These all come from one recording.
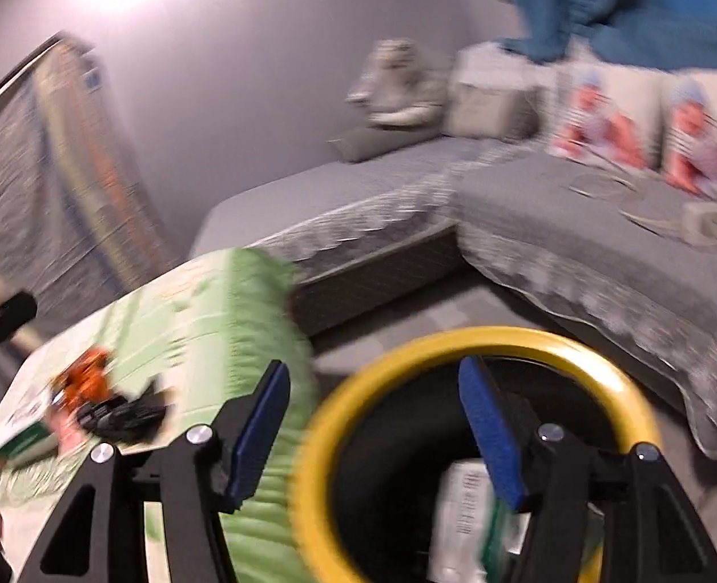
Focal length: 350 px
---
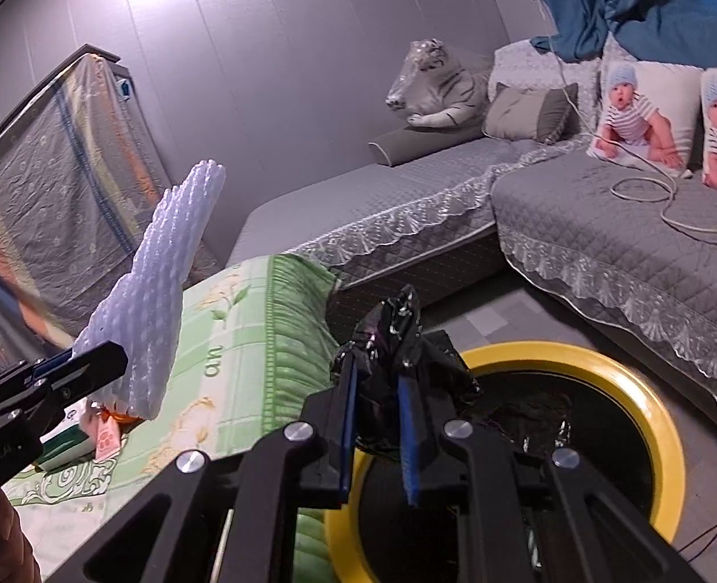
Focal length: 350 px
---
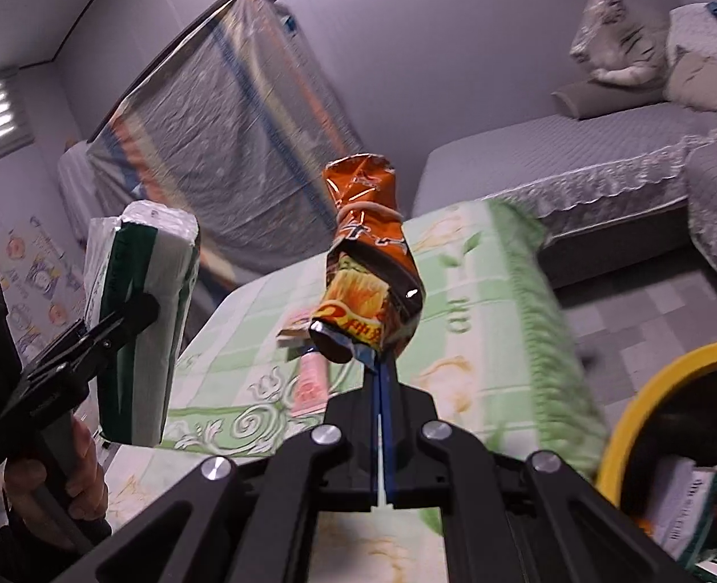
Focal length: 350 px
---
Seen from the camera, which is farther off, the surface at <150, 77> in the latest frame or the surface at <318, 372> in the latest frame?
That would be the surface at <150, 77> in the latest frame.
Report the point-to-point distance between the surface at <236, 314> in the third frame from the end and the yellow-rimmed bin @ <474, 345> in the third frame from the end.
It's about 31.4 centimetres.
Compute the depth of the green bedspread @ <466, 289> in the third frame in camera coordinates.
Around 43.4 centimetres.
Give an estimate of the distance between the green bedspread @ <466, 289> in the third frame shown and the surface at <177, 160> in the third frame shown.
About 171.2 centimetres, straight-line.
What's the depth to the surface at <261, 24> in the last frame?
Roughly 114.8 centimetres from the viewpoint.
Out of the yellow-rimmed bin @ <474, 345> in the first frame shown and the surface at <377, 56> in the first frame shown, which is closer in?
Should be the yellow-rimmed bin @ <474, 345> in the first frame shown.
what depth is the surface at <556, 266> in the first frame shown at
About 72.5 centimetres.
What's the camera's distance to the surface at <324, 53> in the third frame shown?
About 161.2 centimetres from the camera.
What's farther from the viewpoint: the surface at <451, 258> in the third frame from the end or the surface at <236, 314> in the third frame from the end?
The surface at <451, 258> in the third frame from the end.
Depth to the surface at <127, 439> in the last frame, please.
18.8 centimetres.
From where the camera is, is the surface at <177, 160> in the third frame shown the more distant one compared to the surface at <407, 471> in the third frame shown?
Yes
